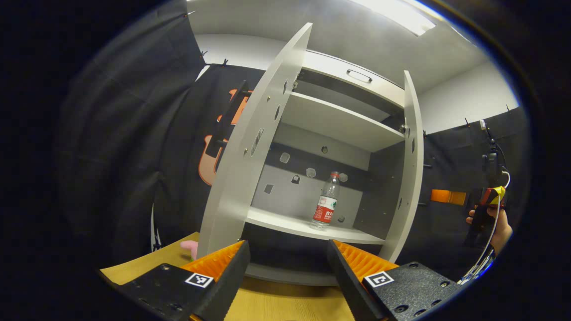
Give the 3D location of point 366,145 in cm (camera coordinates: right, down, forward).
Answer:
(37.3, -8.2, 66.4)

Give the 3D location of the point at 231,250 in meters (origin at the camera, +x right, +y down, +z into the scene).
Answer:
(-0.050, 0.091, 0.116)

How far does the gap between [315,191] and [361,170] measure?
0.835ft

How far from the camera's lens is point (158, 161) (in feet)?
2.13

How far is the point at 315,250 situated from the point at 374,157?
0.58m

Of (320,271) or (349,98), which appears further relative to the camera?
(349,98)

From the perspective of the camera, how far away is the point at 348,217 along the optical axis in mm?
675

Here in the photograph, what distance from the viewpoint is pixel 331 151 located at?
71.3 centimetres

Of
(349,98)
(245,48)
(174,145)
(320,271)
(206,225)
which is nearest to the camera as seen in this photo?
(206,225)

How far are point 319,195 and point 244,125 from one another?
1.921 feet

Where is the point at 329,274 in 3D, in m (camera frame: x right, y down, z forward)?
(0.165, 0.493, 0.443)

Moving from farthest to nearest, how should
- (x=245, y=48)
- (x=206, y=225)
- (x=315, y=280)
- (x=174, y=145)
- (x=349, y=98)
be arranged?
(x=245, y=48) → (x=174, y=145) → (x=349, y=98) → (x=315, y=280) → (x=206, y=225)

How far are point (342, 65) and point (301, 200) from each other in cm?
69.7

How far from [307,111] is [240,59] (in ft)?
3.35

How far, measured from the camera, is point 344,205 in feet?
2.23

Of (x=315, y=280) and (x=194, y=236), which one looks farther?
(x=194, y=236)

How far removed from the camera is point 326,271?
46.4cm

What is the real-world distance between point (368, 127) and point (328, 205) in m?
0.35

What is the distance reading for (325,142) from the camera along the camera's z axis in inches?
28.25

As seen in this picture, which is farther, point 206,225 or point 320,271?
point 320,271

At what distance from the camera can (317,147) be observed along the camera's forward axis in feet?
2.34

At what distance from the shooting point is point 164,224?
65.6cm

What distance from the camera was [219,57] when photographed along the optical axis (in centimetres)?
102.9
